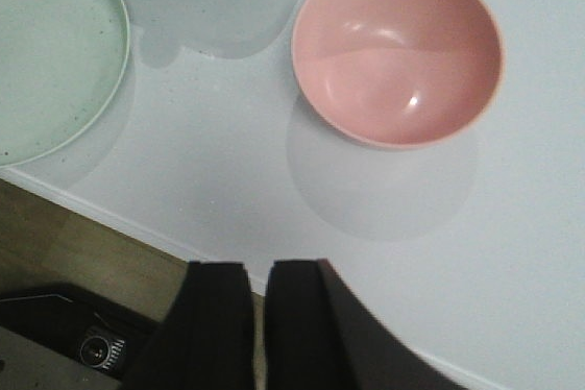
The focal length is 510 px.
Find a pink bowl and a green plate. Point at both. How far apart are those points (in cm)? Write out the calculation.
Pink bowl: pixel (398, 46), depth ~ 37.6 cm
Green plate: pixel (23, 23), depth ~ 39.1 cm
Offset across the image ~ 28.0 cm
Depth offset = 39.1 - 37.6 = 1.5 cm
Distance = sqrt(offset across the image**2 + depth offset**2) = sqrt(28.0**2 + 1.5**2) = 28.0 cm
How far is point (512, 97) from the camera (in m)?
0.380
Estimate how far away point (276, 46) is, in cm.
39.3
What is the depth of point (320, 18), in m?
0.343
